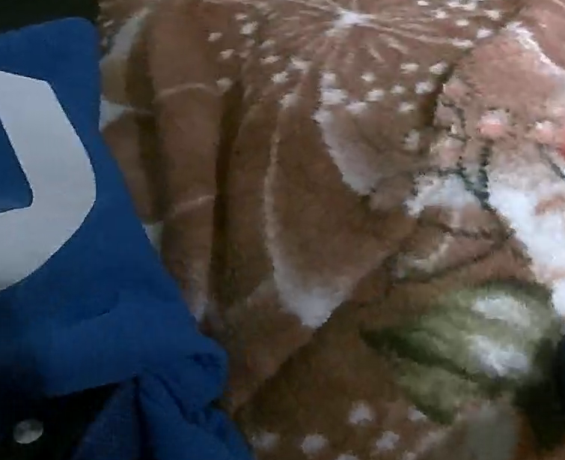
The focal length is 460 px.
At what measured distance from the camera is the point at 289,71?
145 millimetres

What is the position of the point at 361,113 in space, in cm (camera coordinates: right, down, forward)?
(2.3, -3.5, 13.2)

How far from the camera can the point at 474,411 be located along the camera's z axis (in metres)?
0.09

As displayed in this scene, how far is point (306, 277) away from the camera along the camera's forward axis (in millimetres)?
110

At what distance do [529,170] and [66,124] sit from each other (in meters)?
0.14

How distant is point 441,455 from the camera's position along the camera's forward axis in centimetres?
8.8

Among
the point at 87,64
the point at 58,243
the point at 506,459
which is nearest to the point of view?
the point at 506,459

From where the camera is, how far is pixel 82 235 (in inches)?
4.38

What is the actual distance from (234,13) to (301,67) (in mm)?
49

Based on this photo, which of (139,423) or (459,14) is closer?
(139,423)

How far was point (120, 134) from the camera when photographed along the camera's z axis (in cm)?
14.6

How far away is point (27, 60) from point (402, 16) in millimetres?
139

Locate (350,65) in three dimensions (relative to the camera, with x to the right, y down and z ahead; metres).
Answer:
(0.021, -0.054, 0.143)

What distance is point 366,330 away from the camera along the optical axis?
10.3cm

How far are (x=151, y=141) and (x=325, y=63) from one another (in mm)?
62

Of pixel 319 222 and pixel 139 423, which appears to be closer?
pixel 139 423

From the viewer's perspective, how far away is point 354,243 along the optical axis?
0.11m

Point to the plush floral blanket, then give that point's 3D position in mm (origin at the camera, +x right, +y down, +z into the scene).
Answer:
(435, 76), at (48, -49, 135)
